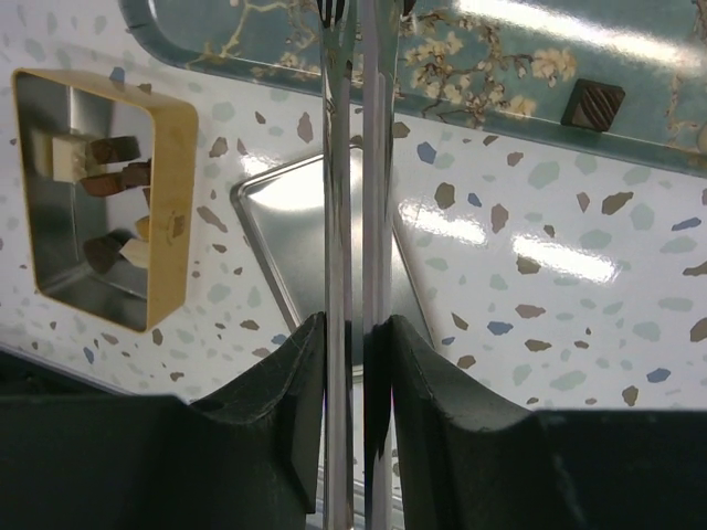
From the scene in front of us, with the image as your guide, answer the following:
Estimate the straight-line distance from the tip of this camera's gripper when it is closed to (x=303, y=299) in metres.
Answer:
0.227

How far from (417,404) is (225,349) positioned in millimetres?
371

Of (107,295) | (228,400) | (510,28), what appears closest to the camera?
(228,400)

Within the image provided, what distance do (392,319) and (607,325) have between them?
249 millimetres

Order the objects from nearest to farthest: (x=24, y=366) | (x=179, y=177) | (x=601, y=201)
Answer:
(x=601, y=201)
(x=179, y=177)
(x=24, y=366)

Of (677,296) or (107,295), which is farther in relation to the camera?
(107,295)

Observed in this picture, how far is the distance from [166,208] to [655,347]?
14.85 inches

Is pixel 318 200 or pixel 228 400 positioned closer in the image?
pixel 228 400

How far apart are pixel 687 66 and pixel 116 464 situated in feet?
1.040

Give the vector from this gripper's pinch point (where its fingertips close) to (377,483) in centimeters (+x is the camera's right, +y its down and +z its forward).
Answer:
(0.6, 4.4, -2.3)

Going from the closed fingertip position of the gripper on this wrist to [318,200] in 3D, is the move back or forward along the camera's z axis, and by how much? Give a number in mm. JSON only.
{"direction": "forward", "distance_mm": 182}

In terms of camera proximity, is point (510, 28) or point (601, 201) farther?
point (601, 201)

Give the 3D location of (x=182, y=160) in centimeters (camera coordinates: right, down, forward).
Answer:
(-13.6, -8.4, 32.8)

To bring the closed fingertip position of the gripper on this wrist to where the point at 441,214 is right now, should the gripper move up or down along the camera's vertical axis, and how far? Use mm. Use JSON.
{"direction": "up", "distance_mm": 59}

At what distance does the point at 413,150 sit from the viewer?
0.301 meters

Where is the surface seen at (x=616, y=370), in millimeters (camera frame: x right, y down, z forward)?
(194, 75, 328)

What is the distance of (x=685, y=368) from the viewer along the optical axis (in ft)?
1.031

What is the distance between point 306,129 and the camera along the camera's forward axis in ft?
1.026

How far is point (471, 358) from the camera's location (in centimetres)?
35.5

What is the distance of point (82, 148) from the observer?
0.352 m

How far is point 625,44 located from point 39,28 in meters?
0.412

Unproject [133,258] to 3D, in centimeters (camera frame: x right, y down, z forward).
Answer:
(-19.6, -1.1, 36.8)

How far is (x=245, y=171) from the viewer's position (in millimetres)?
338

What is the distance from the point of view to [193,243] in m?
0.376

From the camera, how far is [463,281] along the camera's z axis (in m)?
0.330

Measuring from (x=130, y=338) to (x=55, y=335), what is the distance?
0.100 m

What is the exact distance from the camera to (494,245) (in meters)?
0.314
